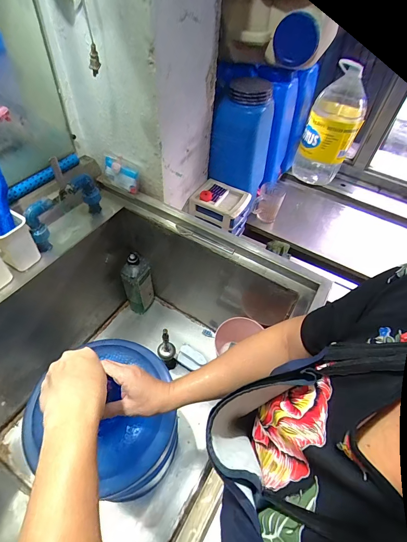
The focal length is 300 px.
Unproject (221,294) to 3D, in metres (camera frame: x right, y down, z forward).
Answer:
(0.064, 0.082, 1.049)

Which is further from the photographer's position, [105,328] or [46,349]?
[105,328]

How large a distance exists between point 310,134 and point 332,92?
0.150 metres

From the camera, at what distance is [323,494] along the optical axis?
20.7 cm

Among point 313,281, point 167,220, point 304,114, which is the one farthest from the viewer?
point 304,114

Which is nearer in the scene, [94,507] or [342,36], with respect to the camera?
[94,507]

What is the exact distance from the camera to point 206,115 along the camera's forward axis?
795mm

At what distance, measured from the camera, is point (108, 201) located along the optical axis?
82.5 cm

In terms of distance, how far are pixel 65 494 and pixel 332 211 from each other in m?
1.200

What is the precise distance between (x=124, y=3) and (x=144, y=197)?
0.372 metres

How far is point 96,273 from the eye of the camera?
2.919ft

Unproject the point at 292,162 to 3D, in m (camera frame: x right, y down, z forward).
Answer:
(0.372, -0.454, 1.229)

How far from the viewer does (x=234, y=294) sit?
1045mm

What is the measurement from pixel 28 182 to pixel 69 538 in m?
0.686

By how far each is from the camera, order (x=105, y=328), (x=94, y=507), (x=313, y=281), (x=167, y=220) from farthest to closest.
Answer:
(x=105, y=328) > (x=167, y=220) > (x=313, y=281) > (x=94, y=507)

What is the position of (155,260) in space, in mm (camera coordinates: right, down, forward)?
(-151, -34, 939)

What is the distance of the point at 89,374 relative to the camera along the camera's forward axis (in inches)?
13.42

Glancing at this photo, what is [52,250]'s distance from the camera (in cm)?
70.5

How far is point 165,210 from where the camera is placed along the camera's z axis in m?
0.748

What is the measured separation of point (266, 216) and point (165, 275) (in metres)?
0.418

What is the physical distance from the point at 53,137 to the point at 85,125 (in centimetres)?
8.8

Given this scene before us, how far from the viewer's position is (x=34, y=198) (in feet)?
2.227
